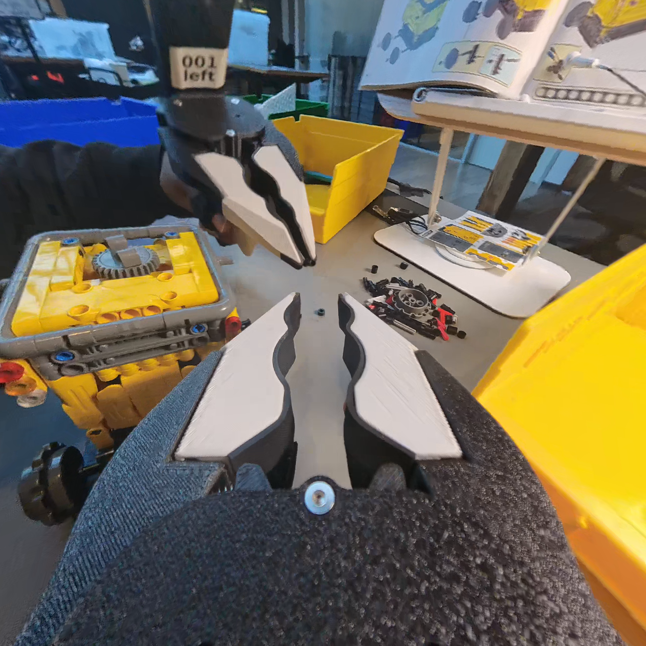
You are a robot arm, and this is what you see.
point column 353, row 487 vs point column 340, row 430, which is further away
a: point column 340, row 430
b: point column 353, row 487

a

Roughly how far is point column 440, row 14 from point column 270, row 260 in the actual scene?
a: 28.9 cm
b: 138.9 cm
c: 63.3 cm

a

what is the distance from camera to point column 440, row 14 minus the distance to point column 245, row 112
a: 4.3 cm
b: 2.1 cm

a

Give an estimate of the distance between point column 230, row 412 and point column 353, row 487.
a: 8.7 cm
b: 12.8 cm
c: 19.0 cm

b

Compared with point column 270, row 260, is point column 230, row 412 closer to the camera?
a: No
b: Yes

b

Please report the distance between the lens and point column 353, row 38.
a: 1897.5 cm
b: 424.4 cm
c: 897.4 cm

b

